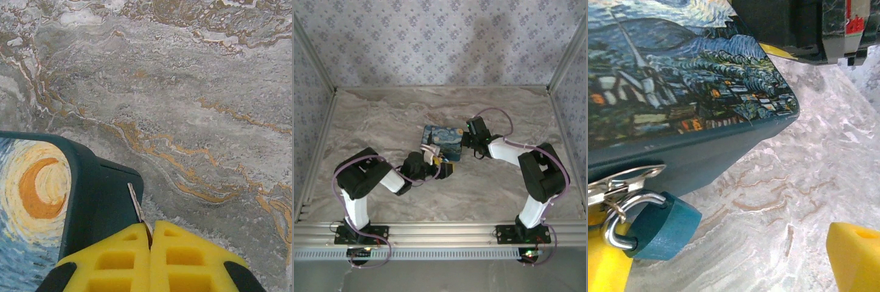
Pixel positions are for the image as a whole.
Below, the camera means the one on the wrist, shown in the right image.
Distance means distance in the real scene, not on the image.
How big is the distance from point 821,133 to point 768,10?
200 millimetres

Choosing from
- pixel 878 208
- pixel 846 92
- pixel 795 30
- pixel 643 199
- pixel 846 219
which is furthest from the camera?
pixel 846 92

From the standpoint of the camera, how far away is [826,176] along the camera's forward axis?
24.5cm

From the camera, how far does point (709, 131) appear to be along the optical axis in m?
0.07

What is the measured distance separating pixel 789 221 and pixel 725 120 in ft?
0.43

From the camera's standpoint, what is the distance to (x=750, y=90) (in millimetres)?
89

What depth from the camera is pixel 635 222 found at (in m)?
0.08

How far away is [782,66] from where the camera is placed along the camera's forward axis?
337 millimetres

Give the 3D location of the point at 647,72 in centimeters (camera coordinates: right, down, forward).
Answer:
(-2.3, -2.0, 6.3)

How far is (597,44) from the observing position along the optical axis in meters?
0.06

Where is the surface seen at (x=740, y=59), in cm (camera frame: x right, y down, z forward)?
(0.3, -3.6, 9.9)

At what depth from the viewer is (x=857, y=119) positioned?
16.14 inches

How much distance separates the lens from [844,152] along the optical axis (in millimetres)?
303

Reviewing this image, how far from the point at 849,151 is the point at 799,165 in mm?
128

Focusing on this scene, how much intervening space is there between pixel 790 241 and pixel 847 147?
0.20m

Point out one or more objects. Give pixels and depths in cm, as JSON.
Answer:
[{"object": "hasp", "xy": [621, 183], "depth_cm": 5.5}, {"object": "tabletop", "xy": [803, 183], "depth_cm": 21.5}, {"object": "padlock", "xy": [664, 227], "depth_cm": 7.9}]

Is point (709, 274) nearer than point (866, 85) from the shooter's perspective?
Yes

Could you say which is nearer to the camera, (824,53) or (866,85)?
(824,53)
